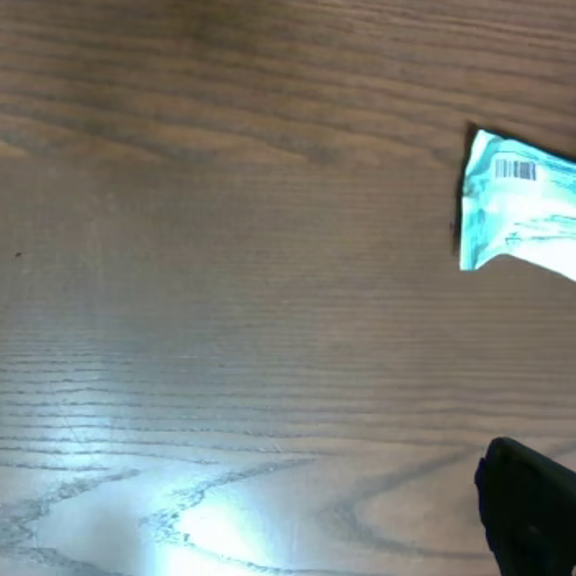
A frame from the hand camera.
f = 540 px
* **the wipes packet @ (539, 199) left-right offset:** 21 cm right.
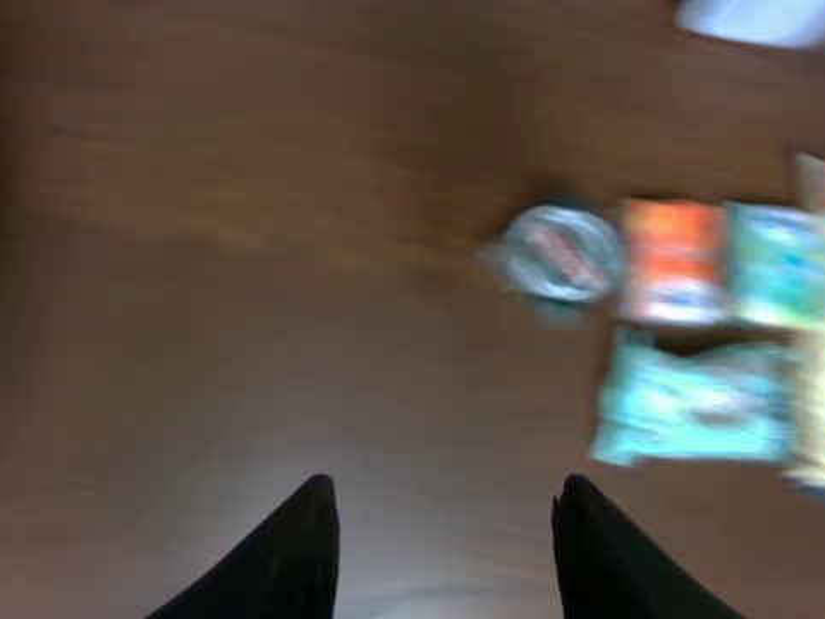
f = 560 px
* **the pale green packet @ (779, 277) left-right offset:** 21 cm right.
